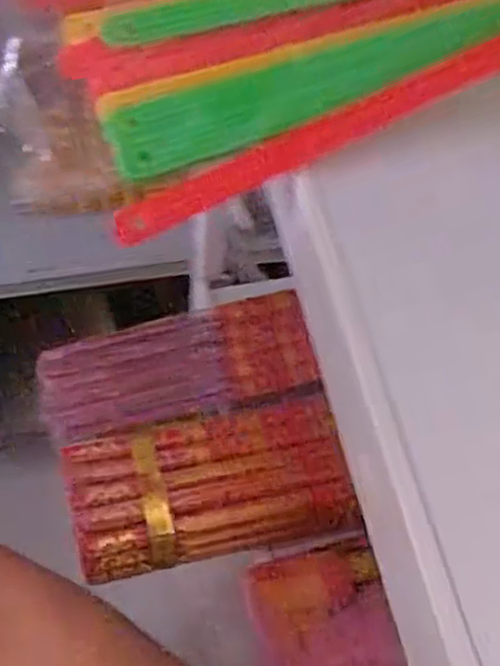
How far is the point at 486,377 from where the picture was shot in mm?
433

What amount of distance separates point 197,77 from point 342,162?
0.08 metres

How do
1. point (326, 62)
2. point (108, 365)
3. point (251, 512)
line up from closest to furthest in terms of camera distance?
point (326, 62) < point (251, 512) < point (108, 365)

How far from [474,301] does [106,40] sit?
23.6cm

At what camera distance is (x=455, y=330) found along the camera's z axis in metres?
0.43

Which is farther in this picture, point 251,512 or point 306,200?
point 251,512

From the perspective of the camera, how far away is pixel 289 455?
0.63m

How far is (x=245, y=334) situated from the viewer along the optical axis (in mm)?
681

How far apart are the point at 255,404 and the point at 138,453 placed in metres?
0.11

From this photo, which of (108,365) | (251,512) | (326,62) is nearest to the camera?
(326,62)

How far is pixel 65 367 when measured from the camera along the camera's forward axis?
0.66 meters

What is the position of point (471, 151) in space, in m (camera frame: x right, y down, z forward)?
(0.105, -0.086, 0.383)

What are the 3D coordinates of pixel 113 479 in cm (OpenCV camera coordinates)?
(-11.1, 11.9, 60.8)

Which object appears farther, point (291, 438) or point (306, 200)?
point (291, 438)

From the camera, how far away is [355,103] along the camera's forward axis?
1.256 feet

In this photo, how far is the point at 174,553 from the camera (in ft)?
1.98

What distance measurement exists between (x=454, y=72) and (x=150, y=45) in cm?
15.0

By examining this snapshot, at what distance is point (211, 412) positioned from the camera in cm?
65.2

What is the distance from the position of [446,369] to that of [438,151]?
0.12 m

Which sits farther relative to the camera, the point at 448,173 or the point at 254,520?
the point at 254,520

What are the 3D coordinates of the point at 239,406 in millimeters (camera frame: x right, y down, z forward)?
(-9, 64, 656)

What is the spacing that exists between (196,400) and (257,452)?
0.233ft

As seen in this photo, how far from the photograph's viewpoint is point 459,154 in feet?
1.26
